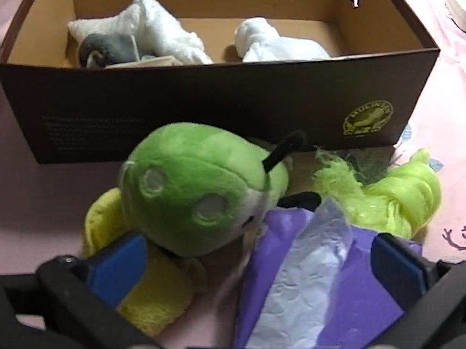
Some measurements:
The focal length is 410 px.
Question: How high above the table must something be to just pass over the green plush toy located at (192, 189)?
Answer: About 0.107 m.

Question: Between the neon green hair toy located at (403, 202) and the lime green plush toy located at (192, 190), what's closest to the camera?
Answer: The lime green plush toy.

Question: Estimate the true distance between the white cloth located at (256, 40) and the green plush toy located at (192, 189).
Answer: About 0.222 m.

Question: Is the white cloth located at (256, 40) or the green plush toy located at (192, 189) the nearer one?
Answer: The green plush toy.

